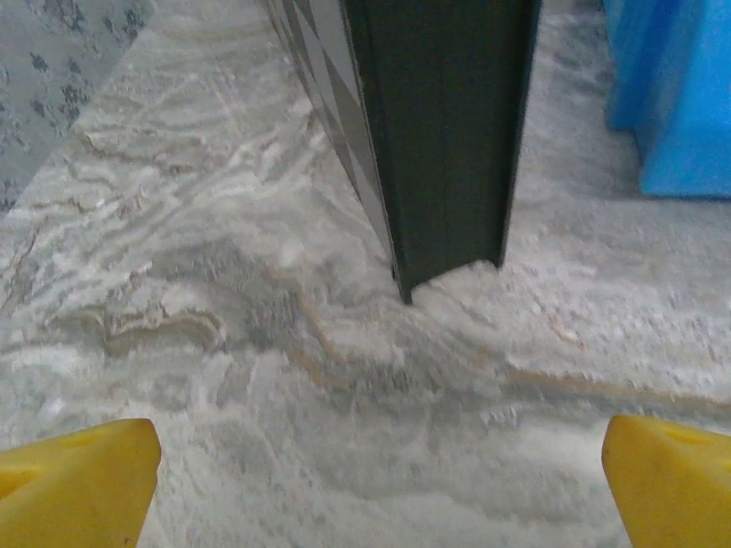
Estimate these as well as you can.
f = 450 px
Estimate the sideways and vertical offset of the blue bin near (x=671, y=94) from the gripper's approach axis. 9.5 cm right, then 6.3 cm up
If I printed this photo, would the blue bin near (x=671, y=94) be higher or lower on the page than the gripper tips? higher
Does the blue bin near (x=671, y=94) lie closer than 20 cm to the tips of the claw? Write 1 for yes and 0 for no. 1
